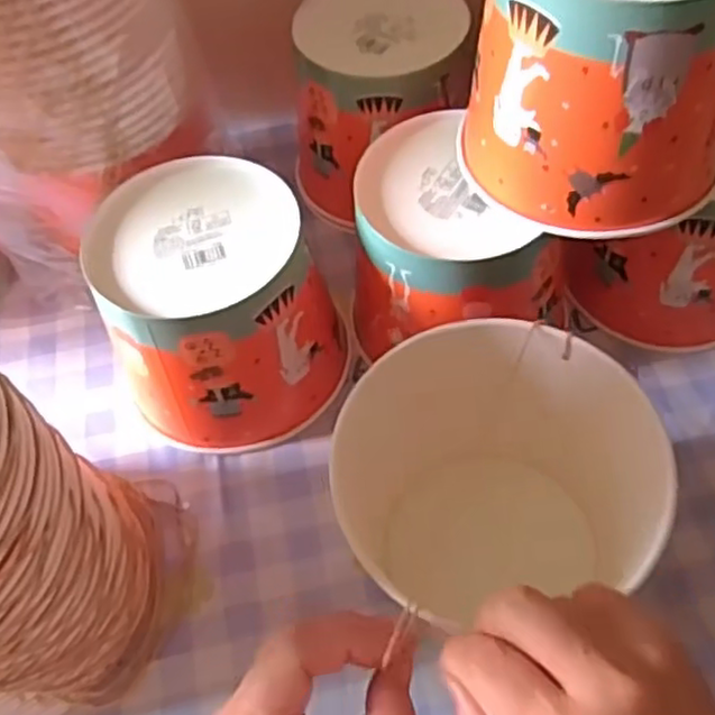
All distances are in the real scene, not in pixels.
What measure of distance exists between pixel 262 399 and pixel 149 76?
8.39 inches

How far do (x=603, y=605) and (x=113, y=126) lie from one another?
403 millimetres

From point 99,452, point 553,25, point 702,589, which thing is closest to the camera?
point 553,25

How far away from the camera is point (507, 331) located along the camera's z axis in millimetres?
398

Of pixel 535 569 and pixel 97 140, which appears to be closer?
pixel 535 569

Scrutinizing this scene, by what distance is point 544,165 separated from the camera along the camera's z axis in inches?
15.83

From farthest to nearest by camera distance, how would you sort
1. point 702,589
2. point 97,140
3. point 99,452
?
point 99,452 → point 97,140 → point 702,589

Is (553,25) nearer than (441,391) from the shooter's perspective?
Yes

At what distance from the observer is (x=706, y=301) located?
0.495m

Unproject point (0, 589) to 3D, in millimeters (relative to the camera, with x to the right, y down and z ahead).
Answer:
(-157, 103, 345)

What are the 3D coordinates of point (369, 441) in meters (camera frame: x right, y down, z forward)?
(0.007, 0.042, 0.378)

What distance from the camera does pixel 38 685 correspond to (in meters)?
0.403

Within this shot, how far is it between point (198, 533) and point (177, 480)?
4.3cm

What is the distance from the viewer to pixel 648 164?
15.30 inches

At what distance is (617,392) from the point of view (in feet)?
1.232

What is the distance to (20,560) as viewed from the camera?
13.70 inches

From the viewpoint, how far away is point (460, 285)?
445mm

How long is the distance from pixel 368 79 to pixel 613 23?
226mm

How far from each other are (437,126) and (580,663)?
358mm

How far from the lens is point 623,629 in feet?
0.836

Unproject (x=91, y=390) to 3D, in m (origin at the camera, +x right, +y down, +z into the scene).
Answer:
(-0.196, 0.024, 0.573)

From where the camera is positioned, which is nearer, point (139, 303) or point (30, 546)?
point (30, 546)

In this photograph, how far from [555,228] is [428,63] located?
17.8 centimetres
